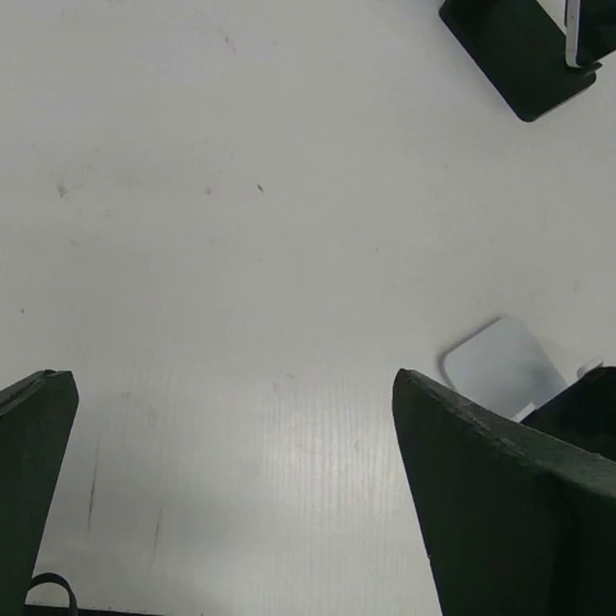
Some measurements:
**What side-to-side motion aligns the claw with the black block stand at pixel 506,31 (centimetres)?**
right 20.5 centimetres

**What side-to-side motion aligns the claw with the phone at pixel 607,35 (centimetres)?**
right 23.5 centimetres

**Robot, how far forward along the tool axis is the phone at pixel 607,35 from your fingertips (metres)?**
~0.278 metres

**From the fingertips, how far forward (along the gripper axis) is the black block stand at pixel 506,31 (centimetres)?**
~35.2 centimetres

